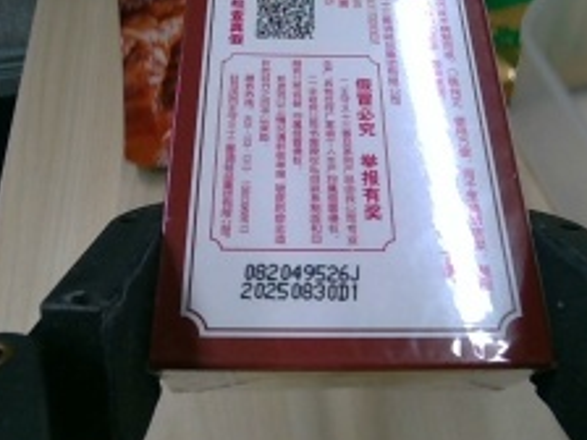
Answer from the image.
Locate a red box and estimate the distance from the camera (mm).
347,111, 94 mm
